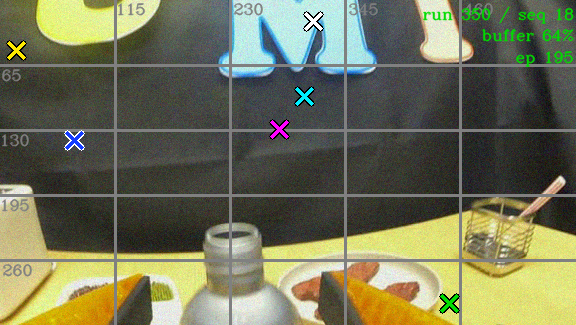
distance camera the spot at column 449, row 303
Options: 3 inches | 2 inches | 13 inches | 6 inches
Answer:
13 inches
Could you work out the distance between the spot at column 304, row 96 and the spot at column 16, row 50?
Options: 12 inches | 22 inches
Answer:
22 inches
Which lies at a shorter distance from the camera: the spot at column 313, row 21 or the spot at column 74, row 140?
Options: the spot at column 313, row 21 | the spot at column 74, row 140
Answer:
the spot at column 74, row 140
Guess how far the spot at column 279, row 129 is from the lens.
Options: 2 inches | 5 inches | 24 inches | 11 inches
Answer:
24 inches
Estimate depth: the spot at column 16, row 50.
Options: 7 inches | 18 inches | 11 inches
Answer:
18 inches
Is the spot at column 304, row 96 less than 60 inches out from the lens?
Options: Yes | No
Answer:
Yes
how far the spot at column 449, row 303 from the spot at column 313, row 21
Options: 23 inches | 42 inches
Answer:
23 inches
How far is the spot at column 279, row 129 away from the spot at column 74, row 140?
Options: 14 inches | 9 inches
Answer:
14 inches
